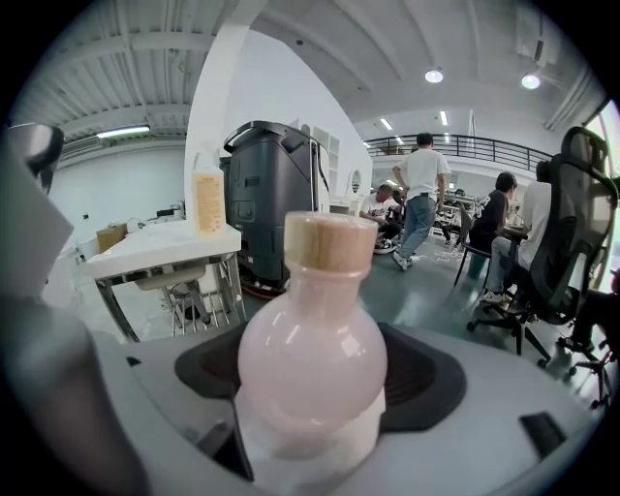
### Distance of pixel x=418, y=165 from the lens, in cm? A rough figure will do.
118 centimeters

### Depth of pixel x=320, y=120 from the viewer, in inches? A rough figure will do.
80 inches

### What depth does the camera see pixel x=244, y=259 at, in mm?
899 millimeters

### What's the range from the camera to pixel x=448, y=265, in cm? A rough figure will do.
168 centimeters

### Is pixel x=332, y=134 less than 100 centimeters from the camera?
no

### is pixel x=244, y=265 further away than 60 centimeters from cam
yes

